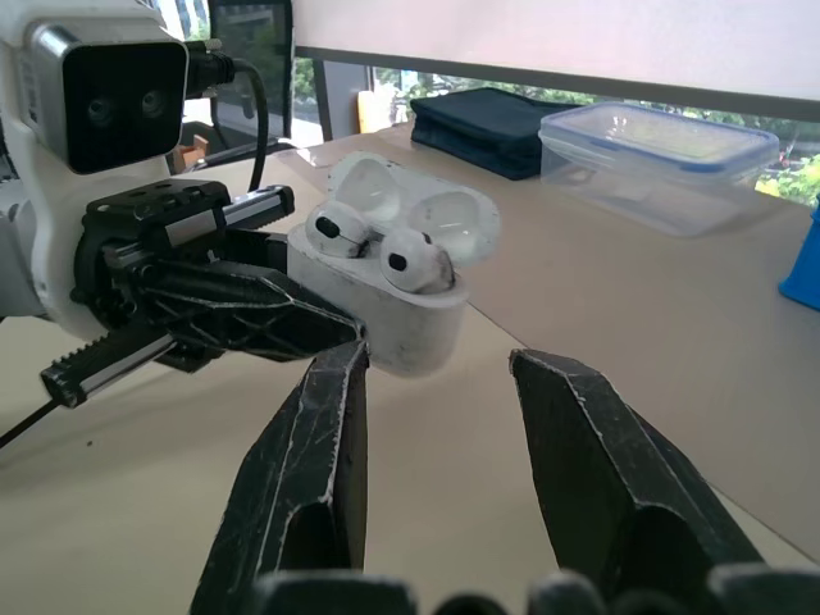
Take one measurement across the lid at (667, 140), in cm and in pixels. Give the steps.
Actual size ≈ 22.3 cm
Endpoints: (547, 116), (770, 161)
Apparent size = √((770 - 547)² + (161 - 116)²) = 227 px
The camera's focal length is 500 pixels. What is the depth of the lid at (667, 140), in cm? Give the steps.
Depth = focal length × actual size / apparent size = 500 × 22.3 / 227 = 49.1 cm
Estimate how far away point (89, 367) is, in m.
0.142
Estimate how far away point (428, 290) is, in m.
0.122
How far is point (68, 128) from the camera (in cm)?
13.5
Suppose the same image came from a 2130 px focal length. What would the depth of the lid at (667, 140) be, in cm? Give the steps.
Depth = focal length × actual size / apparent size = 2130 × 22.3 / 227 = 209.2 cm
